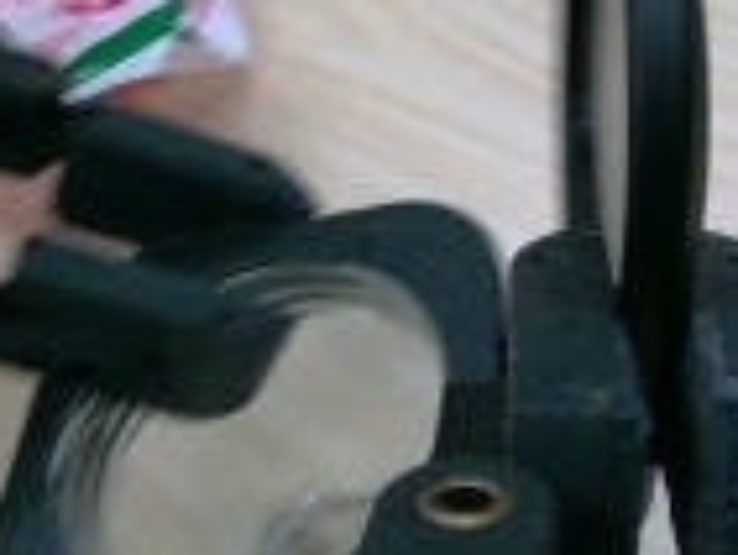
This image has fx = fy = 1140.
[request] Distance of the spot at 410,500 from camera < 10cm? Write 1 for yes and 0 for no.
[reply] 1
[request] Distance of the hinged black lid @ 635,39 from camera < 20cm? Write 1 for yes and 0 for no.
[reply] 1
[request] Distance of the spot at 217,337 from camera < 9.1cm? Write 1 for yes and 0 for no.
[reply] 0
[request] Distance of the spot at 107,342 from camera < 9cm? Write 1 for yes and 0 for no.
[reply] 0
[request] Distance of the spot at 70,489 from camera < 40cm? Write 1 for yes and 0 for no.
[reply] 1
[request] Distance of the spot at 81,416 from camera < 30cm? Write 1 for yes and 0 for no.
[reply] 1
